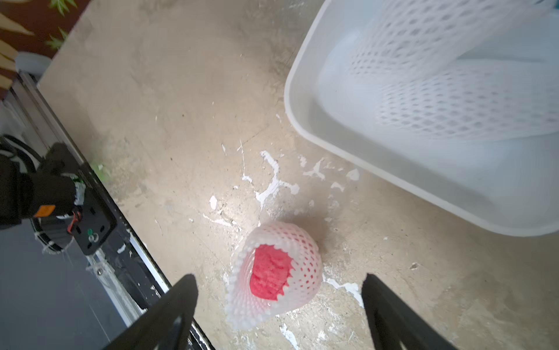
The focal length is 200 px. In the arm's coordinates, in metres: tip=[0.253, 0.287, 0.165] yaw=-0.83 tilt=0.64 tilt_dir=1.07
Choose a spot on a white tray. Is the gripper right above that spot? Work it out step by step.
White tray: at (492, 181)
Where the gripper would land: (300, 250)
Error right in the image ≈ 0.188 m
Error up in the image ≈ 0.059 m
Image right, in the arm's axes = (cos(yaw), sin(yaw)) = (cos(-0.83), sin(-0.83)) = (0.675, -0.738)
Image up, in the arm's axes = (-sin(yaw), cos(yaw)) = (0.738, 0.675)
Move = error right · image right + error up · image up = 0.188 · (0.675, -0.738) + 0.059 · (0.738, 0.675) = (0.170, -0.099) m
Target = tip + move = (0.253, 0.287) + (0.170, -0.099) = (0.423, 0.188) m
Length of the move = √(0.170² + (-0.099)²) = 0.197 m
Lined up (within 0.02 m)? 0.197 ≥ 0.02, so no
